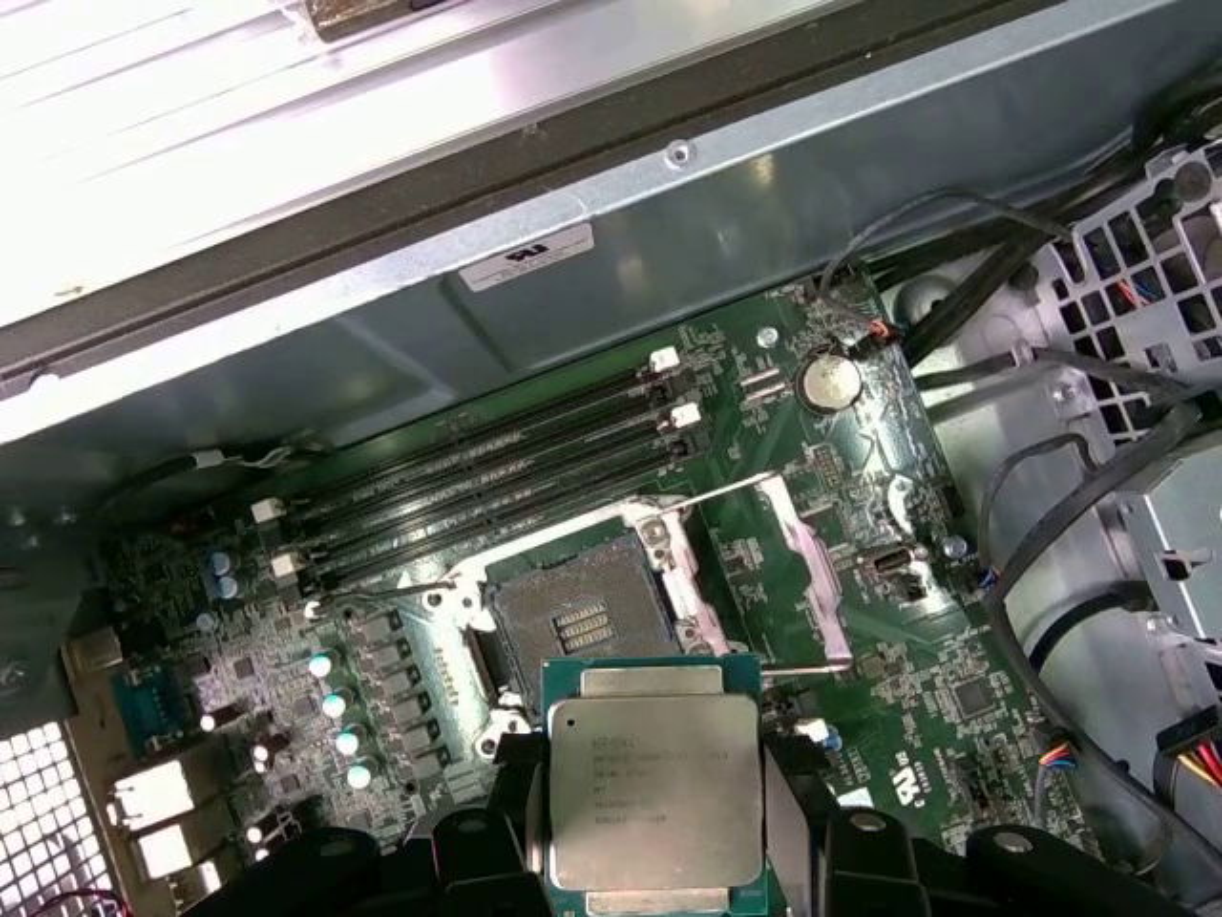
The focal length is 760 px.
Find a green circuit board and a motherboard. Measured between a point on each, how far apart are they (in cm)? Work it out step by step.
Green circuit board: at (927, 711), depth ≈ 26.7 cm
Motherboard: at (422, 593), depth ≈ 27.3 cm
Offset across the image ≈ 18.5 cm
Depth offset = 27.3 − 26.7 = 0.6 cm
Distance = √(offset across the image² + depth offset²) = √(18.5² + 0.6²) = 18.5 cm
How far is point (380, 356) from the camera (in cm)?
18.9
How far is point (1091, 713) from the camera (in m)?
0.278
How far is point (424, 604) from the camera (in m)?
0.272
